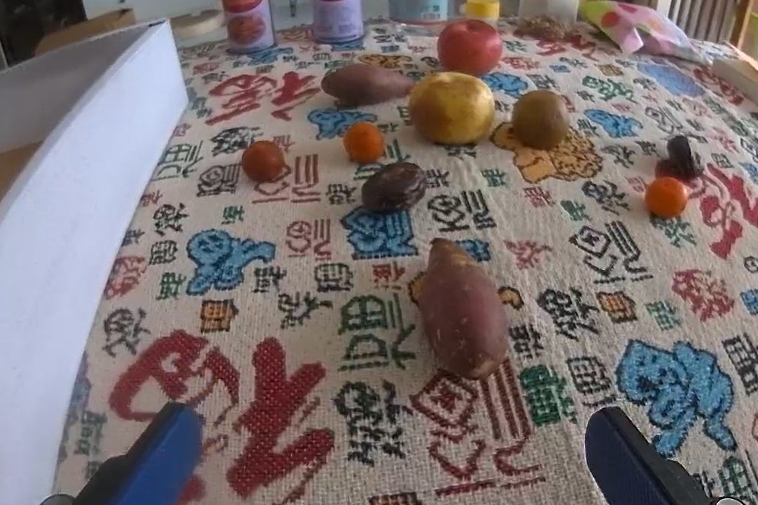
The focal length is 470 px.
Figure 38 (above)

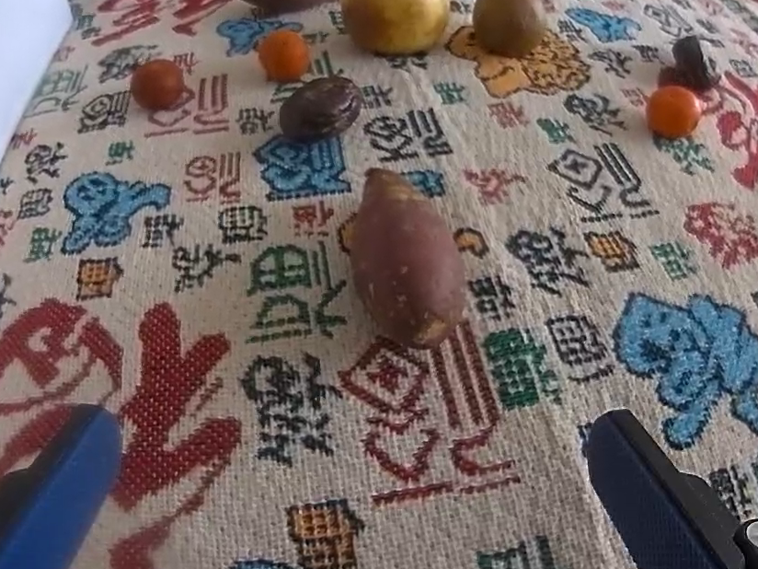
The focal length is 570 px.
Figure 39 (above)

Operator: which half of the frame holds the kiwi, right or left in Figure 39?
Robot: Right.
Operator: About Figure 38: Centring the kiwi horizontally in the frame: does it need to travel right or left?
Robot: Left.
